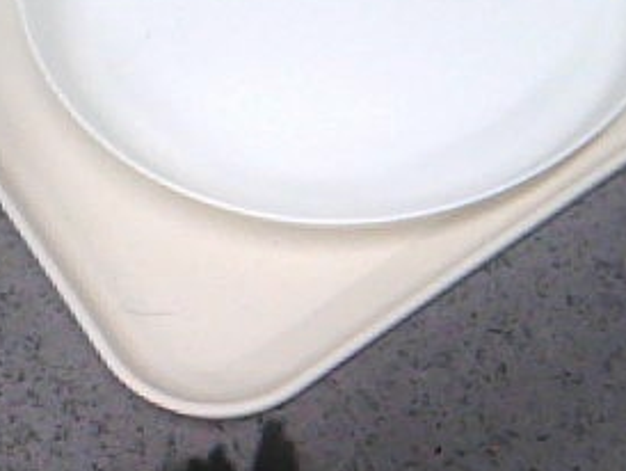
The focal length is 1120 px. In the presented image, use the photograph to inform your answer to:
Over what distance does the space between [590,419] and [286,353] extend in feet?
0.243

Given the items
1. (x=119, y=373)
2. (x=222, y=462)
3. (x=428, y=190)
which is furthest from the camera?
(x=428, y=190)

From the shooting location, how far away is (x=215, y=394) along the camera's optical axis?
274mm

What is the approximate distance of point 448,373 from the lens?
0.275m

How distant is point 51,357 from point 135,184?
5.3cm

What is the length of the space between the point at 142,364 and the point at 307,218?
0.056m

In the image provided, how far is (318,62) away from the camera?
314 mm

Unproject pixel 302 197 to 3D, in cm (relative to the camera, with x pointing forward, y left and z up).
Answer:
(29.4, 0.3, 1.0)

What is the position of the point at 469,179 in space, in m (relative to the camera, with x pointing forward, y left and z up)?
(0.294, -0.040, 0.014)

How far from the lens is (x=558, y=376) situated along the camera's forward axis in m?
0.273

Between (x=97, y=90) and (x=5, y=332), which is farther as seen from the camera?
(x=97, y=90)

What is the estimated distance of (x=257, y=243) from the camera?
11.54 inches

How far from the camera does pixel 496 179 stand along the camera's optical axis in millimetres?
292

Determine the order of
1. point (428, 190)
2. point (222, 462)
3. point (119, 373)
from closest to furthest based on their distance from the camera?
point (222, 462), point (119, 373), point (428, 190)

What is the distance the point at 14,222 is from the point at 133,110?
0.048 meters

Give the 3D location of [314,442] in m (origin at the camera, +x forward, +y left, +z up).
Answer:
(0.269, 0.000, -0.050)

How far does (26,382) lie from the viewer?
0.280m

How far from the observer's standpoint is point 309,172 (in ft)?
0.980

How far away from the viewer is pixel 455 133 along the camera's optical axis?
30.2 cm

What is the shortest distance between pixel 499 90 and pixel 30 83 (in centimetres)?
13.1

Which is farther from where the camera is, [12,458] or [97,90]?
[97,90]

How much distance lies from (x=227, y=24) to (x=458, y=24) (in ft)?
0.212

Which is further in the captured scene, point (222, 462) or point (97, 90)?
point (97, 90)
